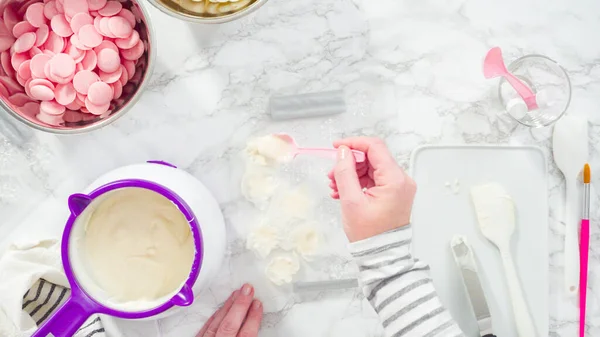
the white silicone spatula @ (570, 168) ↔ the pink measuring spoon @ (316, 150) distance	0.295 m
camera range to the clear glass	1.065 m
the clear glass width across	0.083 m
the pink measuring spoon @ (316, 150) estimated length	0.105 m
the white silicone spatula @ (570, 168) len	0.205 m
